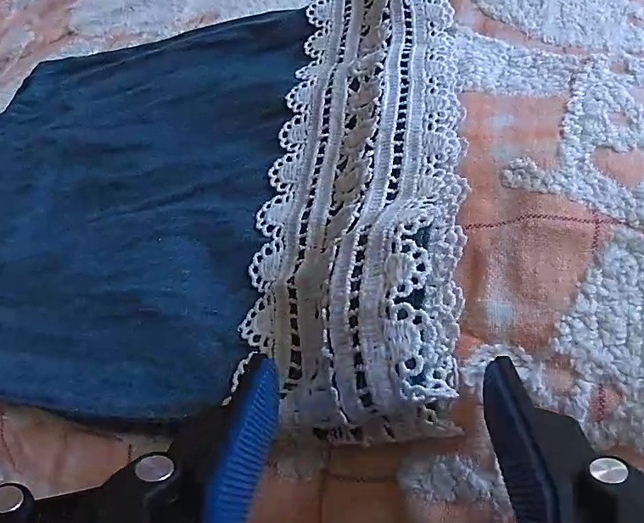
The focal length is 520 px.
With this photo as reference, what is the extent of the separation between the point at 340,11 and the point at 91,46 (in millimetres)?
241

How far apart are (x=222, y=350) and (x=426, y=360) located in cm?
6.5

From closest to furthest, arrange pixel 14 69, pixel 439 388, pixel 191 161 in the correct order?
pixel 439 388 < pixel 191 161 < pixel 14 69

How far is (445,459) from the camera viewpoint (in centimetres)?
12.6

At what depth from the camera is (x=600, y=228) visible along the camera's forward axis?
0.140 m

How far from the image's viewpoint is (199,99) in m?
0.228

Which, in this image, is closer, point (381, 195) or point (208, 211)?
point (381, 195)

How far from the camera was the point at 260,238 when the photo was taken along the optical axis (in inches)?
6.82

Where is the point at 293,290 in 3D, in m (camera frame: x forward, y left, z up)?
(0.154, 0.009, -0.009)

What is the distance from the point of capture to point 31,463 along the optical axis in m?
0.180

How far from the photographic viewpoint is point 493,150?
0.171 metres

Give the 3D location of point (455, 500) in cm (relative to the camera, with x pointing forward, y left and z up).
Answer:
(12.1, -3.3, -6.2)

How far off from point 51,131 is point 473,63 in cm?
22.6

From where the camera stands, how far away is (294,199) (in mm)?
175

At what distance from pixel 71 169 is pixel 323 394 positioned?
0.179 metres

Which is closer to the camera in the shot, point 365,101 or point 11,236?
point 365,101

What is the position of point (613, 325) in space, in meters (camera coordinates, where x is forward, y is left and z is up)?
(0.122, -0.076, -0.018)

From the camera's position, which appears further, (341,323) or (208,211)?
(208,211)

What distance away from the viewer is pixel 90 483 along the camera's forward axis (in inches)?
6.59

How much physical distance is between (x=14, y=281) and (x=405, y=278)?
180 millimetres

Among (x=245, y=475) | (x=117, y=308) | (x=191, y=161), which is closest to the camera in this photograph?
(x=245, y=475)

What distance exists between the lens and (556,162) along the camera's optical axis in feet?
0.520
